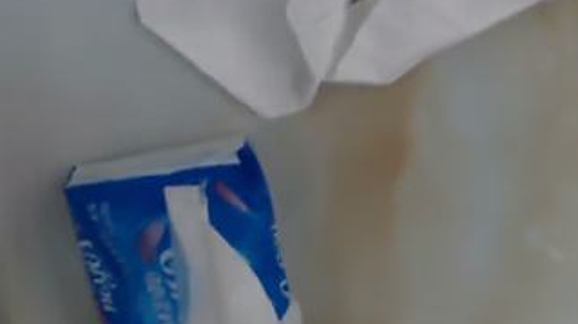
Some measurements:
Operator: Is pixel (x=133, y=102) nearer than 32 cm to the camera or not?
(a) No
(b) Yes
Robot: (a) No
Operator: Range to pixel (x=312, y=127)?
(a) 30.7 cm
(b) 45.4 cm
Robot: (b) 45.4 cm
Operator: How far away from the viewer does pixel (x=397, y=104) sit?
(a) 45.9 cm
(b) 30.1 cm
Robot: (a) 45.9 cm
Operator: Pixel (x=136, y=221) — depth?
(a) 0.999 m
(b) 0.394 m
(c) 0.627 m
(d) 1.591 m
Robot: (b) 0.394 m
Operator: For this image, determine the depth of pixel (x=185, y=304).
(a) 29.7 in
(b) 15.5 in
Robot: (b) 15.5 in
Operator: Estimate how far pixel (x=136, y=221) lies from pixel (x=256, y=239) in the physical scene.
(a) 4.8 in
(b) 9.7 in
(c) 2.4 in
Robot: (c) 2.4 in
